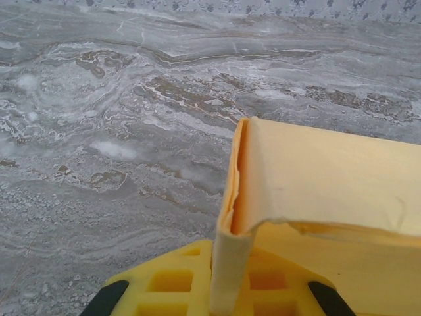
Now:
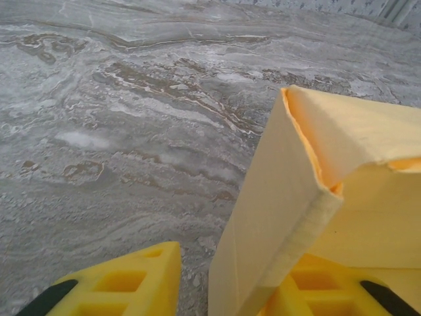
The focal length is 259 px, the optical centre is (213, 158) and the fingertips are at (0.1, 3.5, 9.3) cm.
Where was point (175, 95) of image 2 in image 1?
[208, 110]
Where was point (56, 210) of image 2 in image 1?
[77, 214]
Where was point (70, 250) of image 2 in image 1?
[81, 253]
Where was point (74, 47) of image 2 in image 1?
[122, 62]
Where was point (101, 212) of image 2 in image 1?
[116, 221]
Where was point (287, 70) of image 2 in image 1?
[334, 87]
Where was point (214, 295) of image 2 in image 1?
out of view
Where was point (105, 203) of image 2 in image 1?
[121, 212]
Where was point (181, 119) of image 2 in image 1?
[210, 135]
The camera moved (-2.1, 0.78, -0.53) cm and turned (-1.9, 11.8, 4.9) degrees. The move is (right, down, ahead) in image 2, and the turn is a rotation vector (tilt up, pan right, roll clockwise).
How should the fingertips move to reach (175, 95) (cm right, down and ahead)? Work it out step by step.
Same point in image 1: (208, 110)
Lens distortion: small
Without the rotation = (208, 110) rotated by (1.9, -11.8, -4.9) degrees = (149, 103)
Shift in x = 149 - 175 = -26 px
Pixels from centre = 149 - 213 = -64 px
Depth = (focal length * move right - pixels from centre * move ahead) / shift = (259 * (-2.1) - (-64) * (-0.53)) / (-26) = (-543.9 - 33.92) / (-26) = -577.82 / (-26) = 22.2 cm
Right of the camera = (x - centre x) * depth / focal length = (175 - 213) * 22.2 / 259 = -3.3 cm
Down from the camera = (y - centre y) * depth / focal length = (95 - 158) * 22.2 / 259 = -5.4 cm
From the fingertips = (right, down, depth) - fingertips = (-3.3, -5.4, 22.2) - (0.1, 3.5, 9.3) = (-3.4, -8.9, 12.9) cm
Between the fingers? no
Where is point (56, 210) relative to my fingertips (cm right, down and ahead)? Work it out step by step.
Same point in image 1: (77, 214)
Lens distortion: small
Without the rotation = (77, 214) rotated by (1.9, -11.8, -4.9) degrees = (7, 228)
Shift in x = 7 - 56 = -49 px
Pixels from centre = 7 - 213 = -206 px
Depth = (focal length * move right - pixels from centre * move ahead) / shift = (259 * (-2.1) - (-206) * (-0.53)) / (-49) = (-543.9 - 109.18) / (-49) = -653.08 / (-49) = 13.3 cm
Right of the camera = (x - centre x) * depth / focal length = (56 - 213) * 13.3 / 259 = -8.1 cm
Down from the camera = (y - centre y) * depth / focal length = (210 - 158) * 13.3 / 259 = 2.7 cm
From the fingertips = (right, down, depth) - fingertips = (-8.1, 2.7, 13.3) - (0.1, 3.5, 9.3) = (-8.2, -0.8, 4.0) cm
Between the fingers? no
